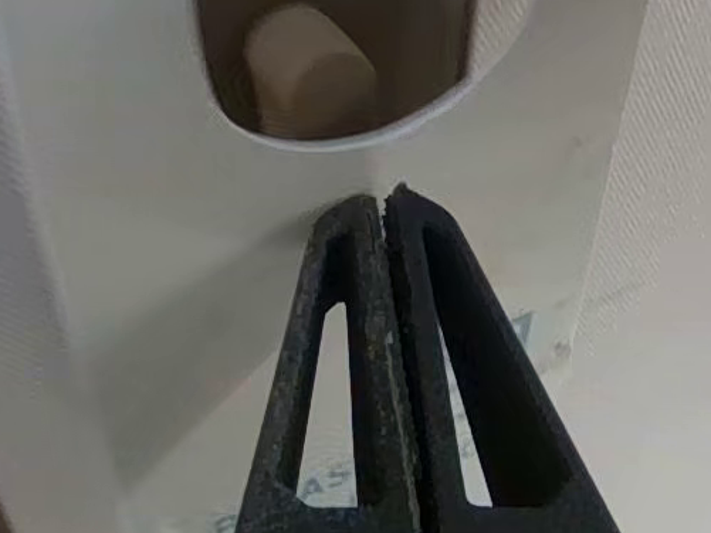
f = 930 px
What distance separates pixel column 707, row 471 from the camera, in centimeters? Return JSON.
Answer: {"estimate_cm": 43.4}
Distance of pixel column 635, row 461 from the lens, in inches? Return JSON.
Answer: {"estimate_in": 15.3}
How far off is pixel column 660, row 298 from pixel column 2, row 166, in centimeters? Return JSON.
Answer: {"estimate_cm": 22.7}
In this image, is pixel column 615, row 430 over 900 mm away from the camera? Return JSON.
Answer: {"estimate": false}
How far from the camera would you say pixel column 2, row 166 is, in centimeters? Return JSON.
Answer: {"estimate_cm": 16.2}
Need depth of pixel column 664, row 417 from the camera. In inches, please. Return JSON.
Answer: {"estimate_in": 14.7}
